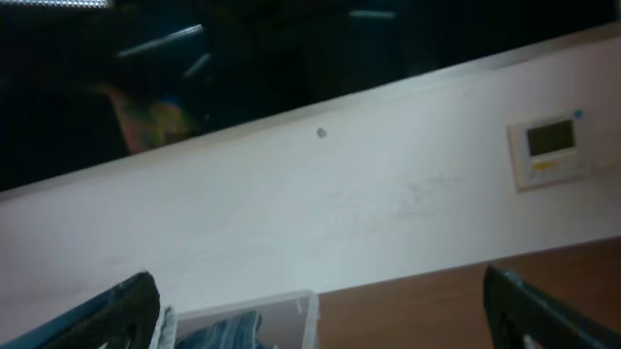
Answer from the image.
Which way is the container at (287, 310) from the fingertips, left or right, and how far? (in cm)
3 cm left
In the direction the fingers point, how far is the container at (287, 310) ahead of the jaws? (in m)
roughly 0.23 m
